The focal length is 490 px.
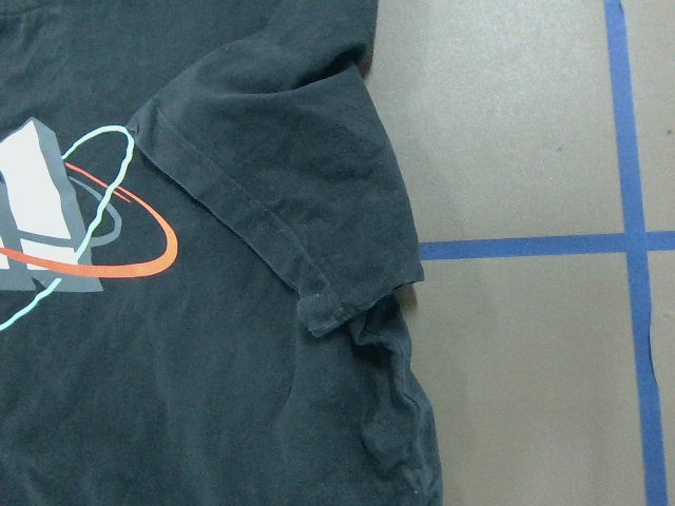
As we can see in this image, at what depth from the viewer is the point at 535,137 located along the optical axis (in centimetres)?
26.8

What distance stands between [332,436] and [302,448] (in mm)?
18

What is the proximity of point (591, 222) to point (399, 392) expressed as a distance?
0.14 m

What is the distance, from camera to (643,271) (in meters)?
0.25

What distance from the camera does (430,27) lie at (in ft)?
0.94

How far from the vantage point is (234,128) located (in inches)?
10.81

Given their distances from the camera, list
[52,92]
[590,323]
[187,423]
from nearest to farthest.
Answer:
[590,323] < [187,423] < [52,92]

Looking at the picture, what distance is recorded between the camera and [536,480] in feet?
0.81

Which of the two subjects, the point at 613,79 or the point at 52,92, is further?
the point at 52,92

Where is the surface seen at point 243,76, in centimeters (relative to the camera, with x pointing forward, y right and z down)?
(28.0, -5.5, -10.1)

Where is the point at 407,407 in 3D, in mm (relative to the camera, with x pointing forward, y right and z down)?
(247, 35, 79)

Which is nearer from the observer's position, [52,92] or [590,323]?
[590,323]

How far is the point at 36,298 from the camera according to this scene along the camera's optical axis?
30.7 centimetres

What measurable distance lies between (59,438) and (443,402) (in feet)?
0.75

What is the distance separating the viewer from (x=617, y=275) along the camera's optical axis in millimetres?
252

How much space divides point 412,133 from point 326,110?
54 mm

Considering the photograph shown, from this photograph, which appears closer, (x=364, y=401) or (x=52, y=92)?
(x=364, y=401)

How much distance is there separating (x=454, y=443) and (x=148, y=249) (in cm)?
20.7

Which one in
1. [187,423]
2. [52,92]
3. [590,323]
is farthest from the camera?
[52,92]

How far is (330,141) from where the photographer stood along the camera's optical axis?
25.9 centimetres

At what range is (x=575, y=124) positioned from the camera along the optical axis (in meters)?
0.27

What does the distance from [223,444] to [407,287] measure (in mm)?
135

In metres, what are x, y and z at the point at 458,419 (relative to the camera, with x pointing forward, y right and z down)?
(0.257, 0.063, 0.089)
